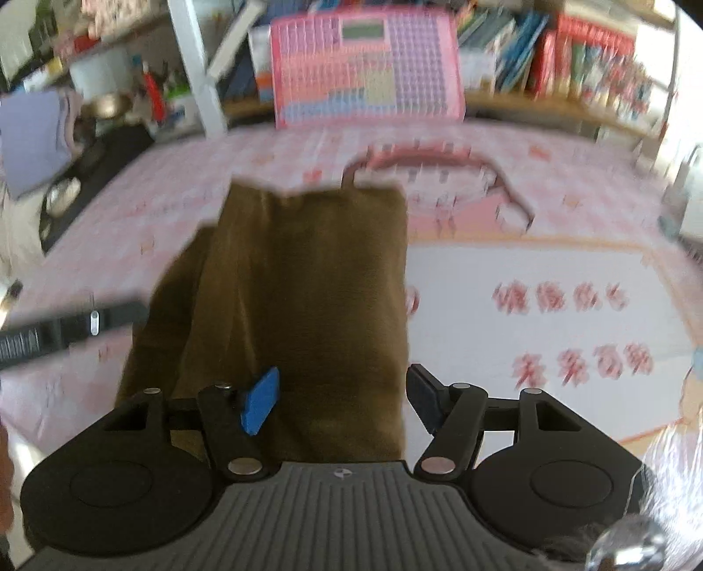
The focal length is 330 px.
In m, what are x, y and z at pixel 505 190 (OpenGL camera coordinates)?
(0.185, 0.115, -0.323)

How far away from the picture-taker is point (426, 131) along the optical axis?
443 millimetres

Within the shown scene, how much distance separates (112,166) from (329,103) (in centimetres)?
44.0

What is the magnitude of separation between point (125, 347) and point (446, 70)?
57.9cm

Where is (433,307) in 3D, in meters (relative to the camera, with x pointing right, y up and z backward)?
(0.067, -0.010, -0.232)

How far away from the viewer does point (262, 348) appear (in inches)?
6.71

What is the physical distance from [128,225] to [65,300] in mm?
137

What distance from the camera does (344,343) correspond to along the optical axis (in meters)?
0.16

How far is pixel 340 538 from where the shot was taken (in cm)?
4.1

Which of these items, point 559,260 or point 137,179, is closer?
point 559,260

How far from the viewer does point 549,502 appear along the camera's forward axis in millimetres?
41

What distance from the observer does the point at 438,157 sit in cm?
38.5

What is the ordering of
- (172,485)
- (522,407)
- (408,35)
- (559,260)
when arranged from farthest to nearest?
1. (408,35)
2. (559,260)
3. (522,407)
4. (172,485)

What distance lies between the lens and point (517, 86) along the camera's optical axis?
479 millimetres

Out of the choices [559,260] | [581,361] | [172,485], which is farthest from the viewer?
[559,260]

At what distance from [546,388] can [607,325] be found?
8.9 centimetres

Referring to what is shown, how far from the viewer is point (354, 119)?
47.8cm

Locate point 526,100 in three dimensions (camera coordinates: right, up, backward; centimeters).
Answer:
(34.1, 35.5, -45.7)

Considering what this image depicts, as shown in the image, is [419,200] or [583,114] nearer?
[419,200]

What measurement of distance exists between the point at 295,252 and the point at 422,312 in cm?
9.9

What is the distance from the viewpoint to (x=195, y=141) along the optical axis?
1.803ft

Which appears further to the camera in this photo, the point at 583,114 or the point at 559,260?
the point at 583,114

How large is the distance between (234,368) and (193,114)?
2.175 ft
